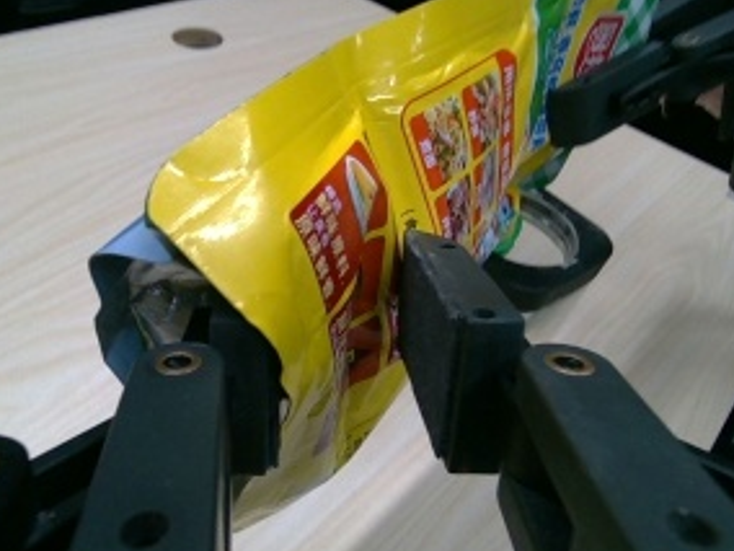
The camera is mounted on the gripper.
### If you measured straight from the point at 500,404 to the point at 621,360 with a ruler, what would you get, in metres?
0.287

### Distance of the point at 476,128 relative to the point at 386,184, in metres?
0.040

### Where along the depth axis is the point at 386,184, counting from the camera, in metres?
0.111

